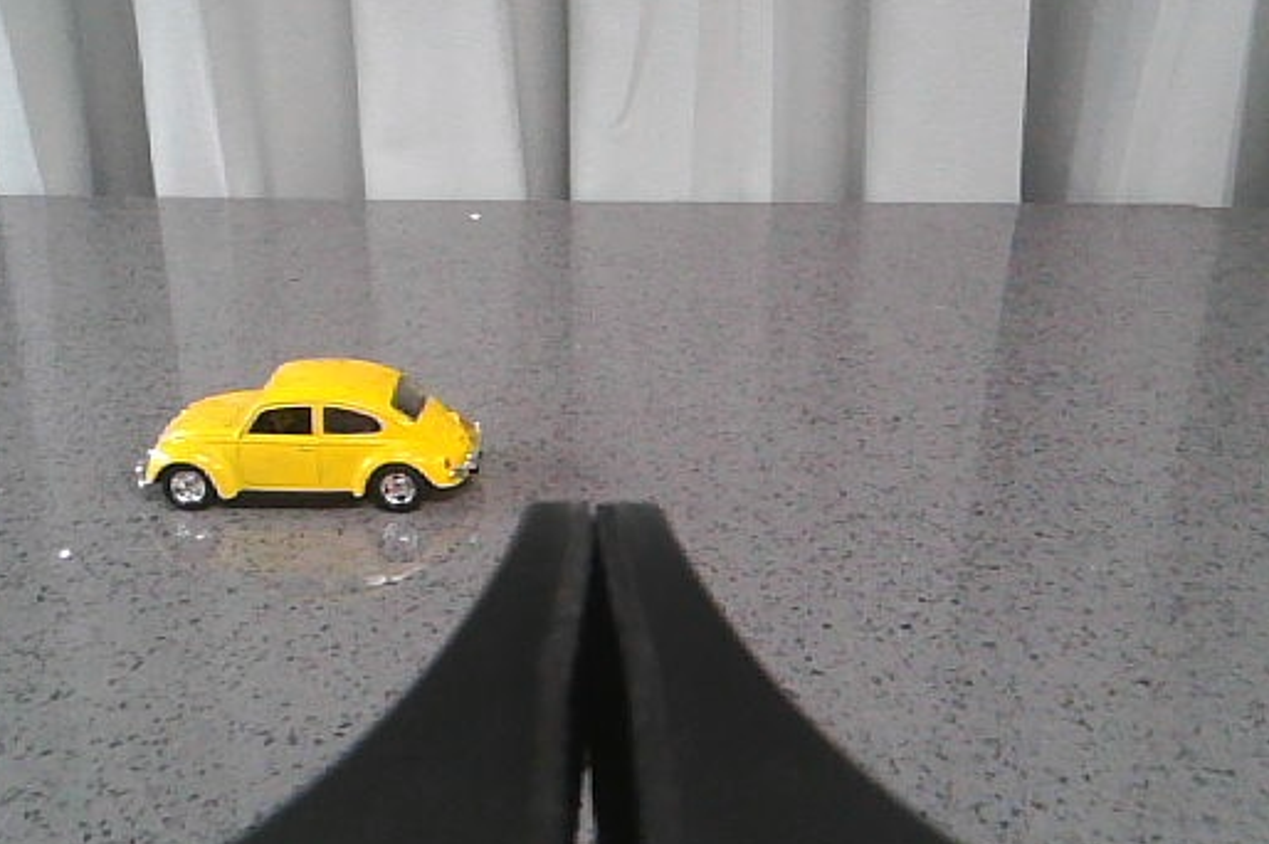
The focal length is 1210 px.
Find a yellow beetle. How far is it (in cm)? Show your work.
Location: (349, 425)
Opposite edges: (164, 431), (480, 435)
Size in pixels = sqrt((480 - 164)**2 + (435 - 431)**2) = 316 px
Actual size ~ 10.3 cm
Depth = focal length * actual size / size in pixels = 1210 * 10.3 / 316 = 39.4 cm
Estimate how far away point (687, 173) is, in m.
0.741
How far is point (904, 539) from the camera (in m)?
0.379
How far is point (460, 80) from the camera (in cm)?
73.6
